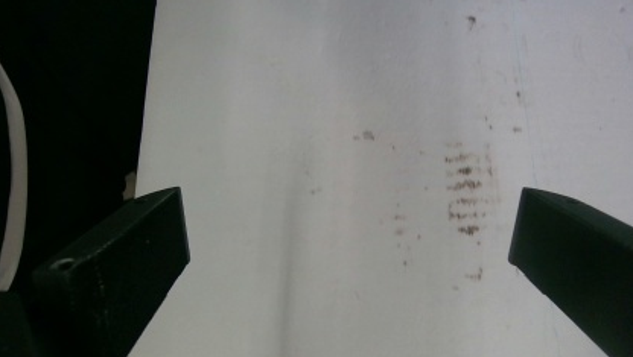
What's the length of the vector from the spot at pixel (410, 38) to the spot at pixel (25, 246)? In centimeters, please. 37.0 centimetres
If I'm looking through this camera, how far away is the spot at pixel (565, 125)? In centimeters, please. 27.5 centimetres
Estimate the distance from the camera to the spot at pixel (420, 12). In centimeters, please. 27.6 centimetres
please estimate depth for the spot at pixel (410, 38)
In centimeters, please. 27.0 centimetres
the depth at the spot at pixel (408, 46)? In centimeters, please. 26.9 centimetres
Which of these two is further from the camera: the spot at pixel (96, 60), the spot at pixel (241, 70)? the spot at pixel (96, 60)
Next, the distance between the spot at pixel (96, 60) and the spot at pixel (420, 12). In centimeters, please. 31.0 centimetres
